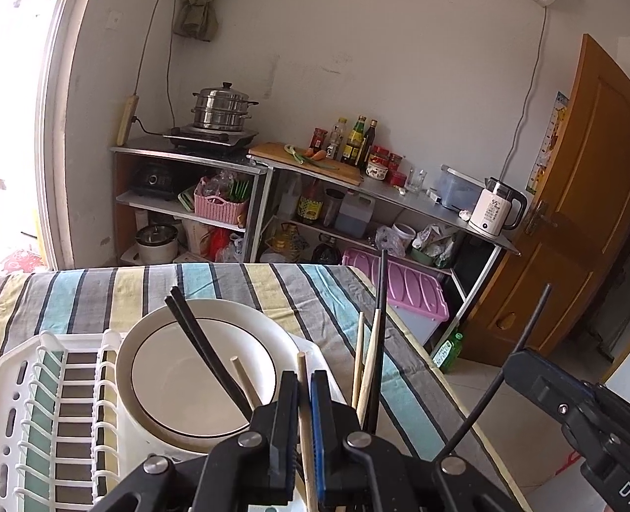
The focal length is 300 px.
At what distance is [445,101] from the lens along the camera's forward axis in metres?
1.300

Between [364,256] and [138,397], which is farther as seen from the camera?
[364,256]

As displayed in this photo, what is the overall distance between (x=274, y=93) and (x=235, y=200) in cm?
64.9

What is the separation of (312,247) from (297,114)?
2.352ft

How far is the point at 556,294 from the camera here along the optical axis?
1289 millimetres

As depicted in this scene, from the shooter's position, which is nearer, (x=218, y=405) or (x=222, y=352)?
(x=218, y=405)

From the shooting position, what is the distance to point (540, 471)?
3.044ft

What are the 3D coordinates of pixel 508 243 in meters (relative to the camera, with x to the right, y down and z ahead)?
(0.856, -0.086, 1.152)

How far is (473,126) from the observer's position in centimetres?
133.0

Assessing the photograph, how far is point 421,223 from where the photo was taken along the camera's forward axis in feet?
5.142

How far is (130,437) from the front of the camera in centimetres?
19.5

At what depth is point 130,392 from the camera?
0.173m

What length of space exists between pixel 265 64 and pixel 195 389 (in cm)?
156.9

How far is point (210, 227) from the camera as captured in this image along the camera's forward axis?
1463 millimetres

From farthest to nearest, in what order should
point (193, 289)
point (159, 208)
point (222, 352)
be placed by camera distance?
point (159, 208)
point (193, 289)
point (222, 352)

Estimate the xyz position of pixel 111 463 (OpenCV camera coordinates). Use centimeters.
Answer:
(-16.9, 16.3, 16.3)

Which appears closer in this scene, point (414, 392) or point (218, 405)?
point (218, 405)

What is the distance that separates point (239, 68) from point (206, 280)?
4.561 ft

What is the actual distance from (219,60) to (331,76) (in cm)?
59.1

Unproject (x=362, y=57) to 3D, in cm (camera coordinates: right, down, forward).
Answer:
(23.8, -100.3, 127.1)

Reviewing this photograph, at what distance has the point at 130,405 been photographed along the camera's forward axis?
164mm

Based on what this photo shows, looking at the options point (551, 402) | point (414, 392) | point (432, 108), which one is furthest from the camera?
point (432, 108)

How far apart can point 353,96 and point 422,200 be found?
62.4 cm
